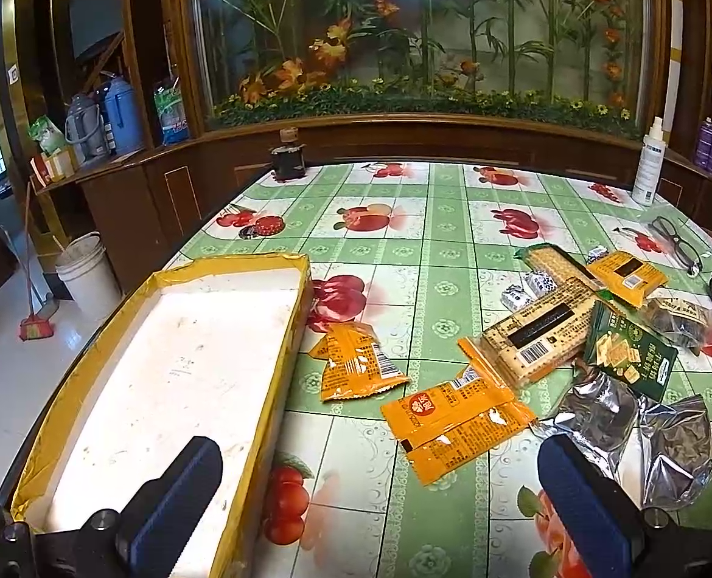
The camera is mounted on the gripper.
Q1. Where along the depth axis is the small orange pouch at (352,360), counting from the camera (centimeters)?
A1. Approximately 26.5 centimeters.

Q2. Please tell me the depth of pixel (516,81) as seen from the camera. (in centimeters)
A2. Approximately 114.2 centimeters.

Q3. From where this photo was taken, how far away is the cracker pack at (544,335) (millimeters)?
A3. Approximately 258 millimeters.

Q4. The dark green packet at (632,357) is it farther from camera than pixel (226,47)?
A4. No.

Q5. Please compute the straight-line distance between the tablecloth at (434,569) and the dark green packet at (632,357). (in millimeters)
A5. Approximately 209 millimeters.

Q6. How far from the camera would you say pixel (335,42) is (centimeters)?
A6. Approximately 111.7 centimeters.

